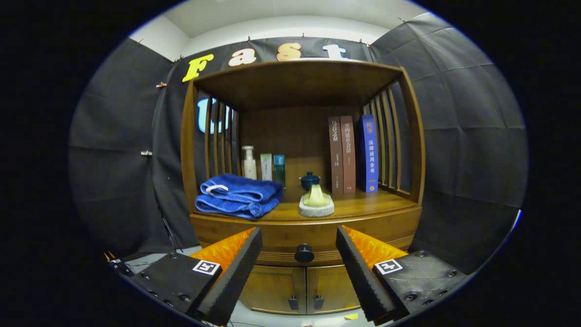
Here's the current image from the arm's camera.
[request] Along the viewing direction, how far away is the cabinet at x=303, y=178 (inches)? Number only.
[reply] 21.0
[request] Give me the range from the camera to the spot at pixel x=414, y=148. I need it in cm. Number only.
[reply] 28.5
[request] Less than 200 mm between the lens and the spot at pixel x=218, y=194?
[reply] no
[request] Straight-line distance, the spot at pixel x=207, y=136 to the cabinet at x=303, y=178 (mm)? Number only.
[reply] 343
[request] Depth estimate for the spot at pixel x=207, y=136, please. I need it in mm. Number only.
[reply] 405
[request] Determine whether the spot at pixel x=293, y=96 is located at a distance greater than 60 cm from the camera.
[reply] no
